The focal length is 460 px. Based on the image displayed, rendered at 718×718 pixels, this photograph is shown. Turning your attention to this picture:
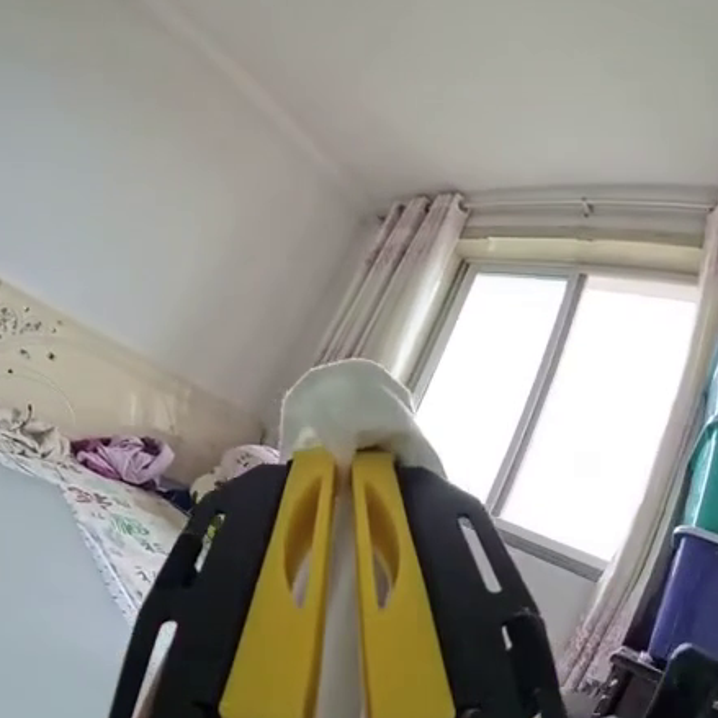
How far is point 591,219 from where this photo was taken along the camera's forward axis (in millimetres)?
2602

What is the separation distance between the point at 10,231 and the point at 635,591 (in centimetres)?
319.0

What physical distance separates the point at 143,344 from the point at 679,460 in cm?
273.8

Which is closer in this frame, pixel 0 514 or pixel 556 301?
pixel 0 514

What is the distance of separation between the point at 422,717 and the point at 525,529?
2283 mm

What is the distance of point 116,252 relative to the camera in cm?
235.2

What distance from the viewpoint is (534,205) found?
2.82m

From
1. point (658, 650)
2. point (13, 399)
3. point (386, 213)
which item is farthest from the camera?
point (386, 213)

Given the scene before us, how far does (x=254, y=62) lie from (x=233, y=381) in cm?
208.2

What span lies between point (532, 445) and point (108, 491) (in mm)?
2095

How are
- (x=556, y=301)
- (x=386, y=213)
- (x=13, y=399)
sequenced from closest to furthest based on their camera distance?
(x=13, y=399) → (x=556, y=301) → (x=386, y=213)

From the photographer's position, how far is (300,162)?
10.572ft

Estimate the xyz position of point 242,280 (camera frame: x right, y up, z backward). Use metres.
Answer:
(-0.762, 0.533, -2.999)

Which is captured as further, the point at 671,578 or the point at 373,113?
the point at 373,113

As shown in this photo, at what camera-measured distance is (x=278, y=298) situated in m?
3.23

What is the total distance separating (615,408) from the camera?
2.11m

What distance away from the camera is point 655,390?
202.7cm

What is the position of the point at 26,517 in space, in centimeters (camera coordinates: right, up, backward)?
(-94.1, -41.1, -103.7)

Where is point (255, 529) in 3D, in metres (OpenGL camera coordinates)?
(-0.021, -0.034, -0.087)

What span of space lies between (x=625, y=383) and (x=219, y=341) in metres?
2.40

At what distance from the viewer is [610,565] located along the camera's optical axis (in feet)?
5.01

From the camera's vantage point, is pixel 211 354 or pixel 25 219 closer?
pixel 25 219

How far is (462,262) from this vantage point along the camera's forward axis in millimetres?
3162
